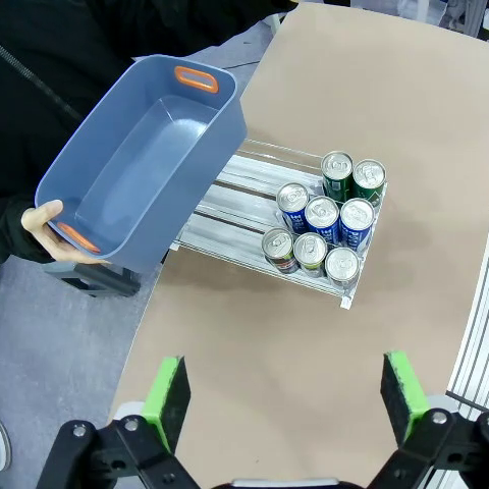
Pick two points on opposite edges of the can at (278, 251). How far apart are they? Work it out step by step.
True span: about 4.4 cm
Edges: (264, 254), (292, 249)
Apparent span = sqrt((292 - 264)^2 + (254 - 249)^2) = 28 px
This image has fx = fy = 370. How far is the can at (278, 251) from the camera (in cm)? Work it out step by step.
Distance = focal length * true span / apparent span = 370 * 4.4 / 28 = 58.1 cm
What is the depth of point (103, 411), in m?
1.54
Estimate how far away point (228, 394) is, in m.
0.64
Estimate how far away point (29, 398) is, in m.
1.60
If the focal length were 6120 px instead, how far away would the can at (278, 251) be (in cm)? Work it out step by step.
Distance = focal length * true span / apparent span = 6120 * 4.4 / 28 = 961.7 cm
